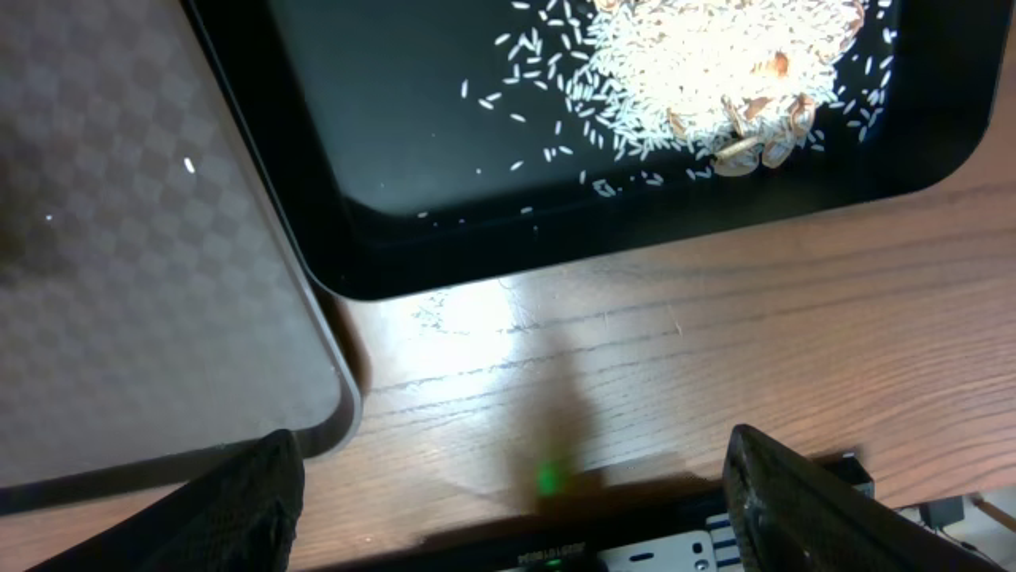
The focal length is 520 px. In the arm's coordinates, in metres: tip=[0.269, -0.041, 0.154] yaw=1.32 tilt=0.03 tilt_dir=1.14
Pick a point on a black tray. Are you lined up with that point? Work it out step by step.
Black tray: at (397, 129)
Where the gripper would land: (494, 209)
Offset right in the picture ≈ -0.042 m
Offset up in the picture ≈ 0.037 m
Picture right, in the arm's axes = (cos(yaw), sin(yaw)) = (cos(1.32), sin(1.32)) = (0.248, 0.969)
Picture up, in the arm's axes = (-sin(yaw), cos(yaw)) = (-0.969, 0.248)
Move = offset right × picture right + offset up × picture up = -0.042 × (0.248, 0.969) + 0.037 × (-0.969, 0.248) = (-0.046, -0.032) m
Goal = tip + move = (0.269, -0.041) + (-0.046, -0.032) = (0.223, -0.073) m
Distance to move = √((-0.046)² + (-0.032)²) = 0.056 m
Lined up (within 0.02 m)? 0.056 ≥ 0.02, so no
